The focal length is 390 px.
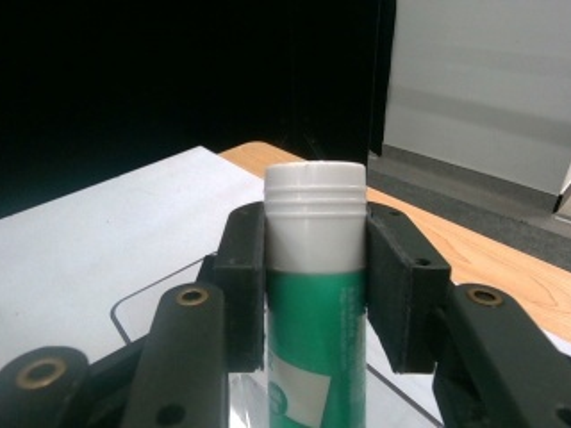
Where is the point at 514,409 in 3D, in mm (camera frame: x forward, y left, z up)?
(49, -29, -25)

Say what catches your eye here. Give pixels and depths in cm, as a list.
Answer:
- white ribbed cap (316, 218): 8.8 cm

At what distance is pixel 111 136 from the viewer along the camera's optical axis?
759 mm

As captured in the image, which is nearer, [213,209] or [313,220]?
[313,220]

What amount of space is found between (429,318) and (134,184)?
44.9 centimetres

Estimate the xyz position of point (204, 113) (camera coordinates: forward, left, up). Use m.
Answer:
(0.910, 0.192, 0.237)

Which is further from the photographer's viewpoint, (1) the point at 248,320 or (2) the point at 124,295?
(2) the point at 124,295

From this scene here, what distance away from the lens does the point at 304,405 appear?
3.48 inches

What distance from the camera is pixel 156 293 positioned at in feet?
1.022

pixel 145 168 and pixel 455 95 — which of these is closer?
pixel 145 168

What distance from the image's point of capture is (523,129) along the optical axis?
4.614 feet

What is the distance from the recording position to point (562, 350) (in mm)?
246

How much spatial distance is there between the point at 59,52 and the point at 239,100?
424 millimetres

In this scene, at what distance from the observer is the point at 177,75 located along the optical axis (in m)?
0.827

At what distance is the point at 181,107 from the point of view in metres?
0.859

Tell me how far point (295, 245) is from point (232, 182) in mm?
377

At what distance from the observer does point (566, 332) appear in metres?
0.279

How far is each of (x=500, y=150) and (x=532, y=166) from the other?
0.410ft
